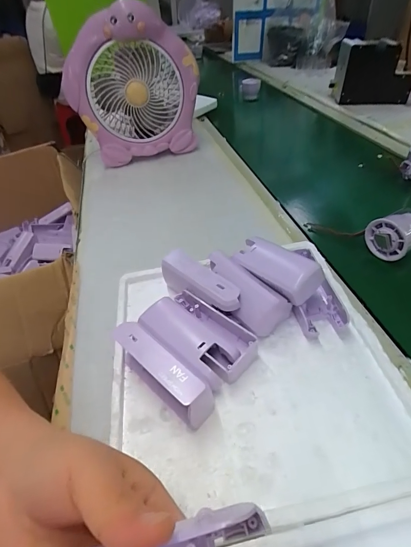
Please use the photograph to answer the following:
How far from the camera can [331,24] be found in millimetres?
1159

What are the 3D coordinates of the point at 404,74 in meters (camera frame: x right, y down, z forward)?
(0.531, -0.530, 0.817)

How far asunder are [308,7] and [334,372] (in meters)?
1.758

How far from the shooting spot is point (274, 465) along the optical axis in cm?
24.6

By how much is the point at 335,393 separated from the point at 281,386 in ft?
0.154

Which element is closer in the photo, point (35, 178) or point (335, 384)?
point (335, 384)

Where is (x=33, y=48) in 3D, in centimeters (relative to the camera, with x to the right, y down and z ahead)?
(-104.5, -136.6, 190.4)

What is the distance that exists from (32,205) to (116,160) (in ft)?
1.283

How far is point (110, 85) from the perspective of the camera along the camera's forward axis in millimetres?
599

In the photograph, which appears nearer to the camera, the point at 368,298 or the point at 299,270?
the point at 299,270

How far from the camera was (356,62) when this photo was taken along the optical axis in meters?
0.800

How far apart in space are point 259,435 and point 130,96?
24.60 inches

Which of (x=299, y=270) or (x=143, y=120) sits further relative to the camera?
(x=143, y=120)

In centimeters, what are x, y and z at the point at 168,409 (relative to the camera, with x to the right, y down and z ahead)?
(-3.2, 12.0, 28.9)

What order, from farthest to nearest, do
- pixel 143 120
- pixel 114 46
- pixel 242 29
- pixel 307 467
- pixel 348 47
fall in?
pixel 242 29 → pixel 348 47 → pixel 143 120 → pixel 114 46 → pixel 307 467

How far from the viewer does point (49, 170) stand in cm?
87.6

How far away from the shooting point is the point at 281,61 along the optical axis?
1302 millimetres

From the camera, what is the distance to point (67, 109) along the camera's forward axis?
210.6 centimetres

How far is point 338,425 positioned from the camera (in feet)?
0.861

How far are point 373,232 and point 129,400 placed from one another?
366 mm

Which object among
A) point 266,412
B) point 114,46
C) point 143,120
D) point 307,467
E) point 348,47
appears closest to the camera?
point 307,467

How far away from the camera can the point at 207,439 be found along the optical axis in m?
0.267

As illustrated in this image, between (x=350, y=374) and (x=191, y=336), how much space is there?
5.87 inches
